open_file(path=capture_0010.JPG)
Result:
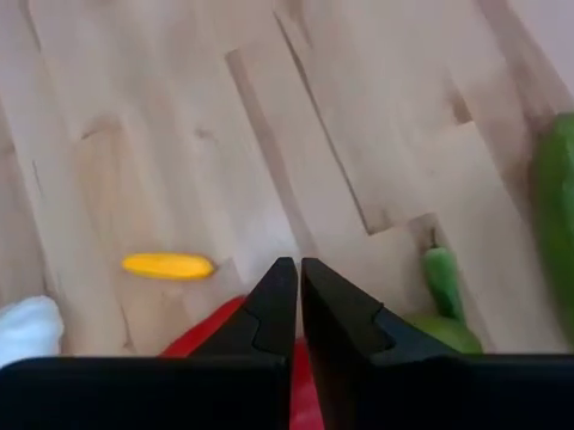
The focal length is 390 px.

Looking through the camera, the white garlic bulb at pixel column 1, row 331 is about 23.2 centimetres away.
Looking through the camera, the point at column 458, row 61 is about 25.0 centimetres away.
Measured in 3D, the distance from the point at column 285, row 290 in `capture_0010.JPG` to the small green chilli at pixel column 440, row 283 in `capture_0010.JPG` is 17.4 centimetres.
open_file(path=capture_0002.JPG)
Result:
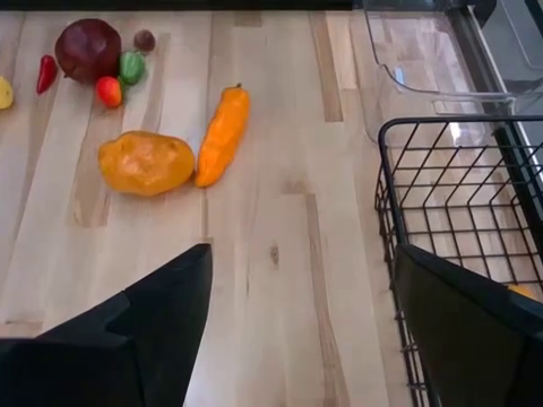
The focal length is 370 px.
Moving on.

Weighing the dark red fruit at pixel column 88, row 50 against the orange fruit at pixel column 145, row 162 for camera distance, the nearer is the orange fruit.
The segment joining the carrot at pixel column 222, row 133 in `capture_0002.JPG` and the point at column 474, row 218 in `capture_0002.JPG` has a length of 28.9 centimetres.
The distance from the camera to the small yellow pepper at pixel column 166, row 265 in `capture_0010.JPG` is 24.9 centimetres.
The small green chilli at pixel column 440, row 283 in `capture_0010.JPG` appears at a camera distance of 23.1 centimetres.
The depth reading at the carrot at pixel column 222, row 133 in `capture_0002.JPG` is 39.6 centimetres.
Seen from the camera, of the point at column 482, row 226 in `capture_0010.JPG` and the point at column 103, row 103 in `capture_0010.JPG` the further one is the point at column 103, row 103 in `capture_0010.JPG`.
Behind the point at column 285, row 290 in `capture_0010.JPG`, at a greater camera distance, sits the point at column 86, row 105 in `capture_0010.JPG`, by 19.8 centimetres.
